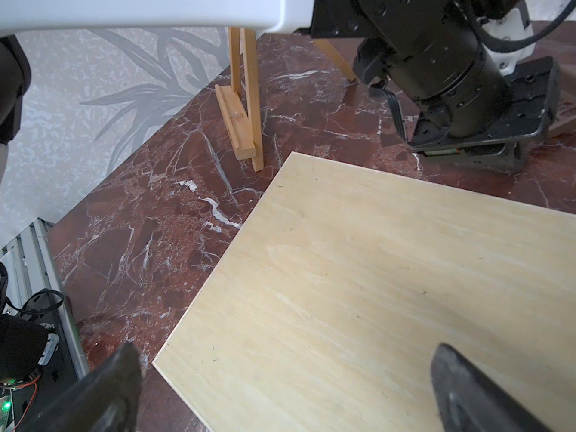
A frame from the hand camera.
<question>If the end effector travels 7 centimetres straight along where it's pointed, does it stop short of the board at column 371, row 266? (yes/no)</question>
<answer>Yes.</answer>
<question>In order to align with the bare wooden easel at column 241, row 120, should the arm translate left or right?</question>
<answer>Left.</answer>
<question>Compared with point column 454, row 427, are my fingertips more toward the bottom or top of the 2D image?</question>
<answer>Top.</answer>
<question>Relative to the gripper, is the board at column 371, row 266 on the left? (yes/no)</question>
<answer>No.</answer>
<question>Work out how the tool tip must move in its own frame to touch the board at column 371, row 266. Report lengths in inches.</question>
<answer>3.4 inches to the right / 4.1 inches down / 6.5 inches forward.</answer>
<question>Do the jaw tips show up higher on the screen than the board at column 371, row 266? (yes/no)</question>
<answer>No.</answer>
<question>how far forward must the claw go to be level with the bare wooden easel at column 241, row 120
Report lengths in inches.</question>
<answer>14.9 inches.</answer>
